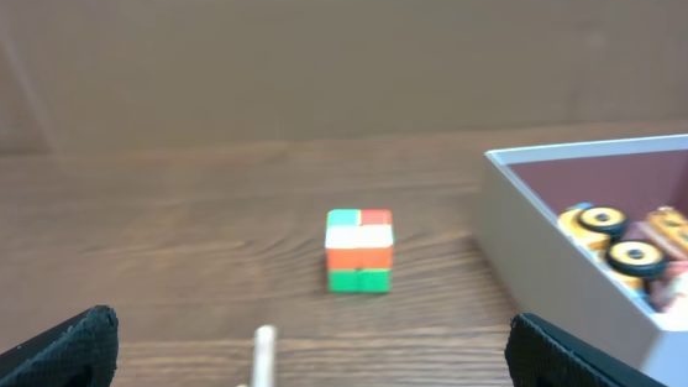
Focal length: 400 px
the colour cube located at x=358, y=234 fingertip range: 22.4 cm
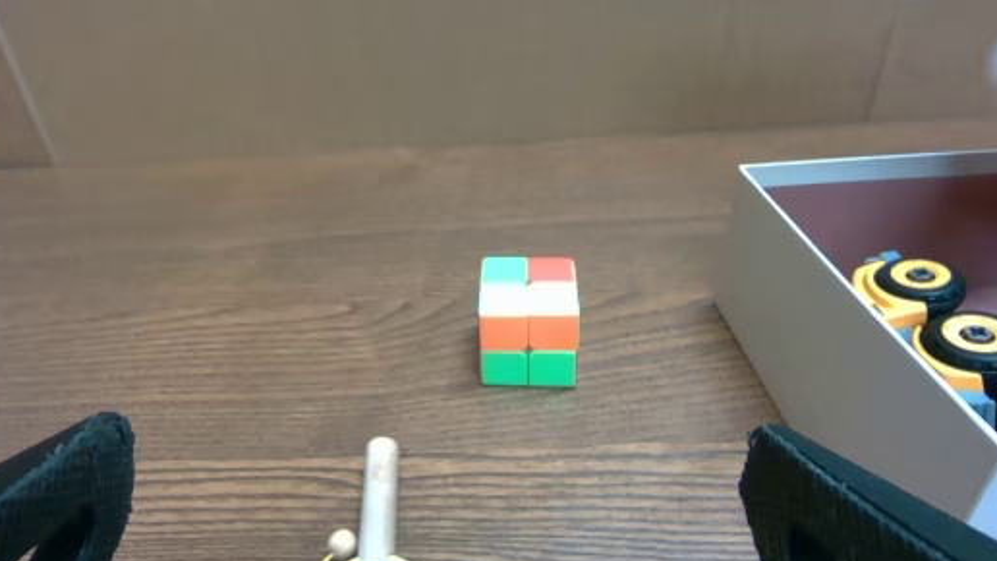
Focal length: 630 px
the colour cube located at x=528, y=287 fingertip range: 22.9 cm
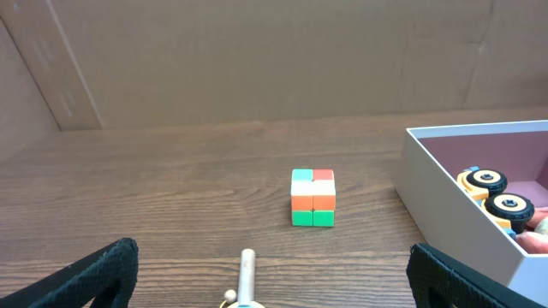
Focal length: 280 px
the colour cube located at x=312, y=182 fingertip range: 22.9 cm
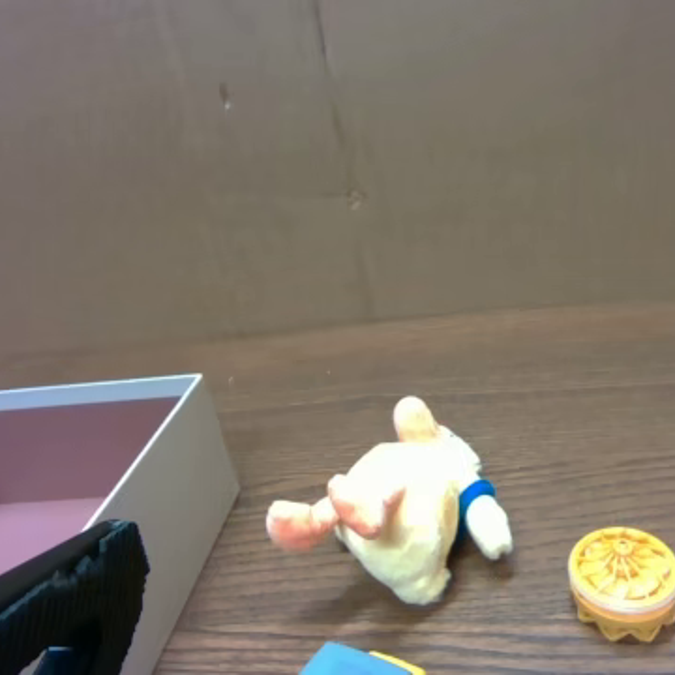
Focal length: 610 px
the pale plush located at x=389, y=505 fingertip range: 19.2 cm
